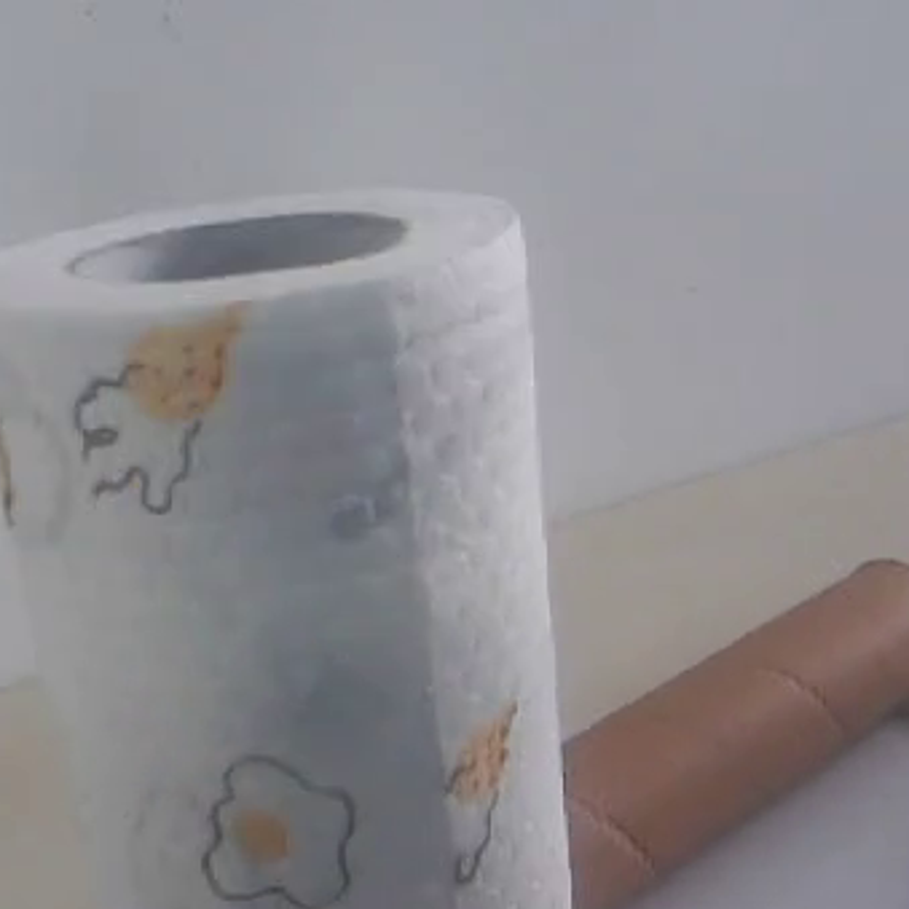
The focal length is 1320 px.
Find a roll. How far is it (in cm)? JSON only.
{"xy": [256, 408], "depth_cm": 15.9}
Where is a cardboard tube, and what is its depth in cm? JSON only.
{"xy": [728, 736], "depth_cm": 43.3}
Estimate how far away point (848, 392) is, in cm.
75.9
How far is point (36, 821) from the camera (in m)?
0.501
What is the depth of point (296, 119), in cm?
56.6
